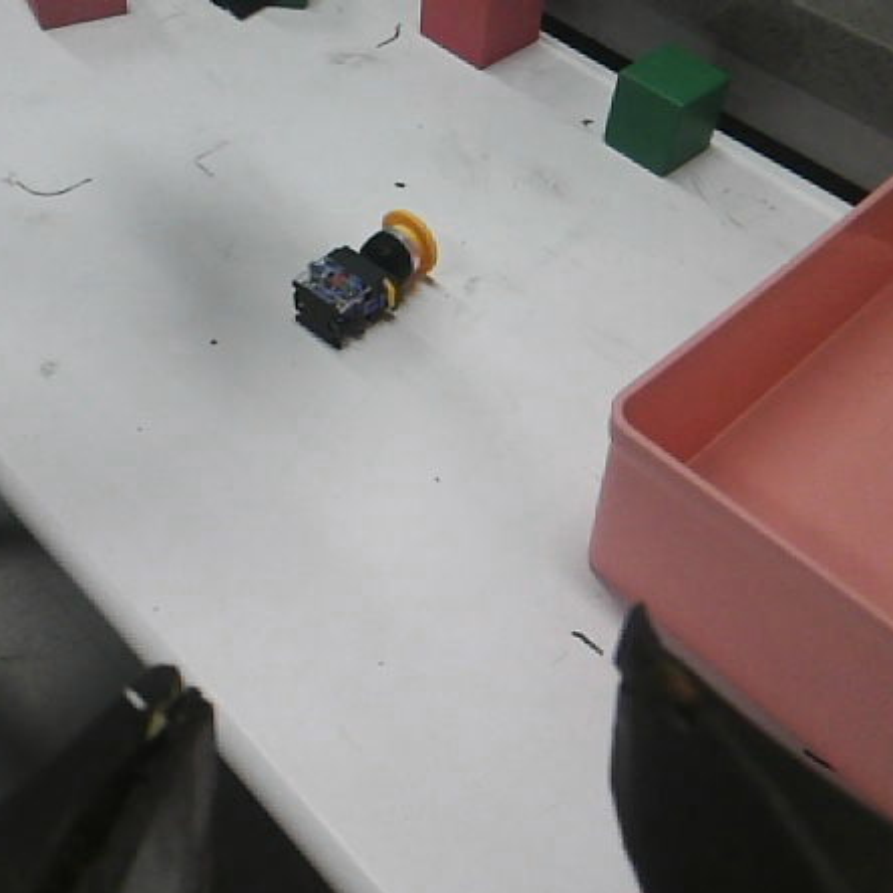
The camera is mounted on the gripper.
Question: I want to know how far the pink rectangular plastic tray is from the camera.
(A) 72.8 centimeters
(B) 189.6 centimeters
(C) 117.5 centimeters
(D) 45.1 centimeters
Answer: D

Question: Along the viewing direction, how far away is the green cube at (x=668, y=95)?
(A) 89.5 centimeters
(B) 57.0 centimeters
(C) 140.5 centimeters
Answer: B

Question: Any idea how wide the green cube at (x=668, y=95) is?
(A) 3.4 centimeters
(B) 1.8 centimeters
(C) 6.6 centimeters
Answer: C

